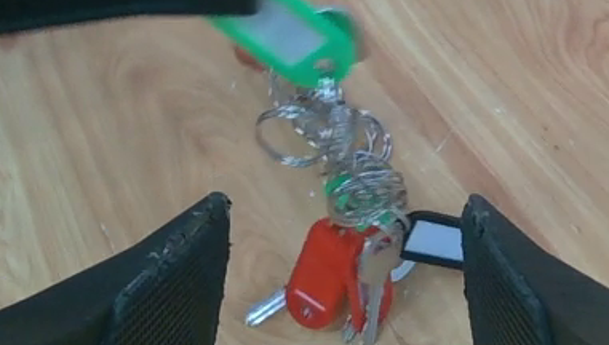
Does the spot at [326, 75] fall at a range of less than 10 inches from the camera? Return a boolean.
True

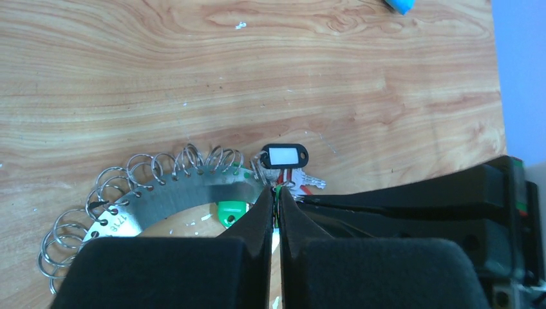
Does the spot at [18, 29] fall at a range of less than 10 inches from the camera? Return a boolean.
True

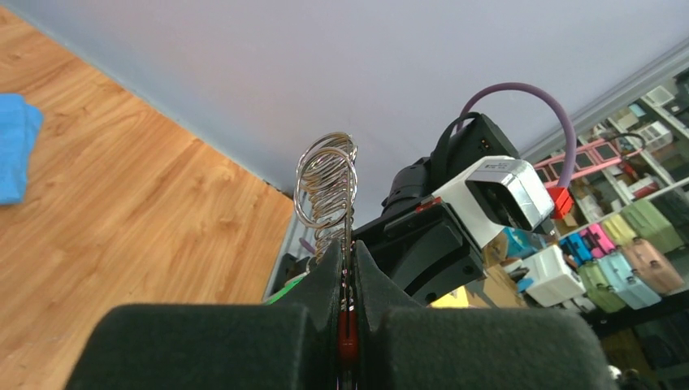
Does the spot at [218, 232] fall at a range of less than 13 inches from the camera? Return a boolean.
False

